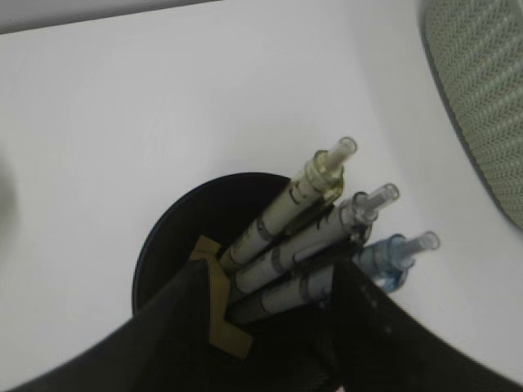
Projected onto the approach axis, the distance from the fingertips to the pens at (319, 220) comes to 3 centimetres.
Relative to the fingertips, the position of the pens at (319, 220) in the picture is higher.
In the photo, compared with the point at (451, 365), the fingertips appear higher.
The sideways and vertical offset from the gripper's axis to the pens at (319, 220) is 2 centimetres right and 1 centimetre up.
